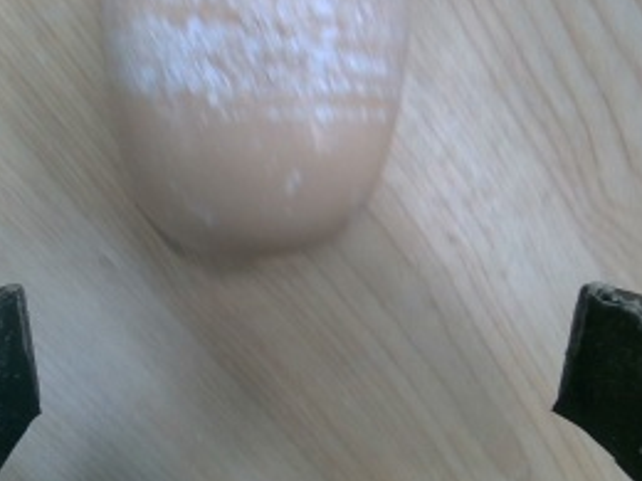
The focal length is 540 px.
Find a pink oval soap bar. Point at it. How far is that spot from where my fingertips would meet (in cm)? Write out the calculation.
Where the fingertips would meet: at (310, 317), depth ≈ 11.2 cm
Pink oval soap bar: at (255, 70), depth ≈ 9.3 cm
Forward = object depth − fingertip depth = 9.3 − 11.2 = -1.9 cm
Right of the fingertips ≈ -1.1 cm
Down from the fingertips ≈ -4.4 cm
Total distance = √(forward² + right² + down²) = √((-1.9)² + (-1.1)² + (-4.4)²) = 4.9 cm
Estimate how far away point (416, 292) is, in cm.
13.6
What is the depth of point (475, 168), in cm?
12.8
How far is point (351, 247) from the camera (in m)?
0.132
